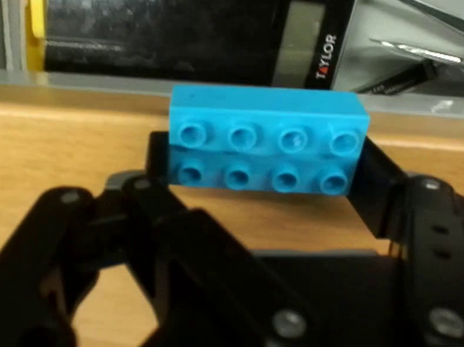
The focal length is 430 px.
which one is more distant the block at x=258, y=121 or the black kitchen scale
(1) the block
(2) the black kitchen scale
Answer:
2
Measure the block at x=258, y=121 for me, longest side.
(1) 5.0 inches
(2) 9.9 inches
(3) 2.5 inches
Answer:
3
